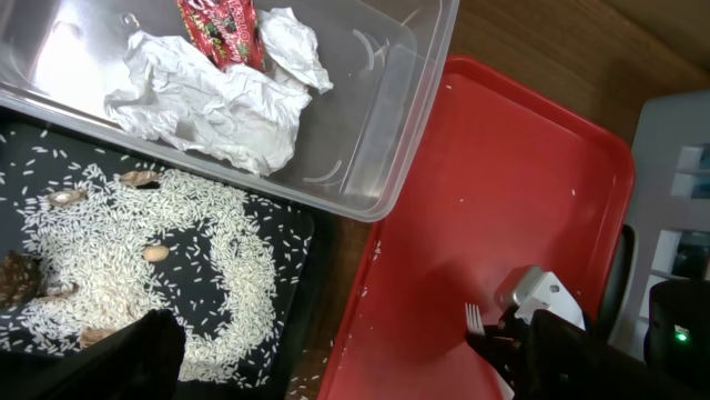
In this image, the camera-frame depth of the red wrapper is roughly 270 millimeters.
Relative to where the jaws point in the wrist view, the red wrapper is 76 millimeters up.
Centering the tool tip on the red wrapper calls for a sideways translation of 102 millimeters left.
